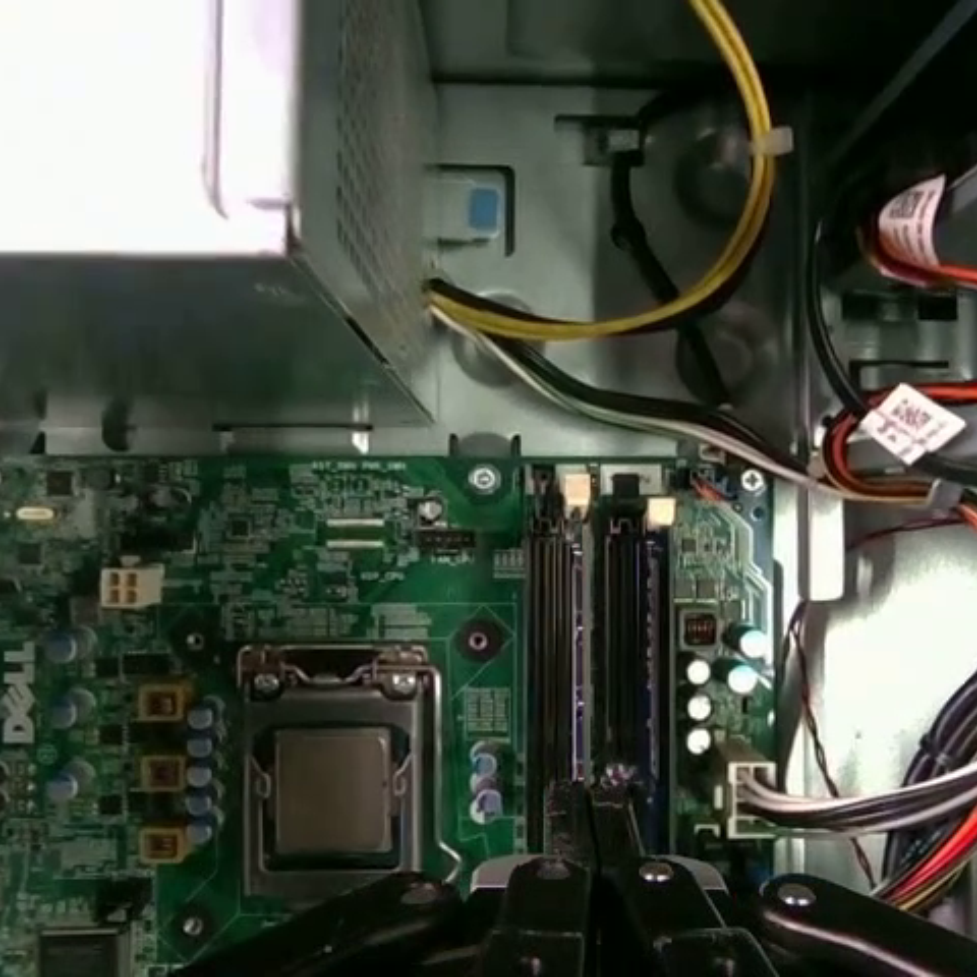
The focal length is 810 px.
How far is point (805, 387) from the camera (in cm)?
22.9
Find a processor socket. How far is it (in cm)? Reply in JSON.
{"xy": [330, 784], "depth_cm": 20.7}
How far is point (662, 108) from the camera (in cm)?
23.0
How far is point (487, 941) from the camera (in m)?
0.085
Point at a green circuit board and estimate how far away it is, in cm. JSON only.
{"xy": [135, 609], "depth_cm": 21.2}
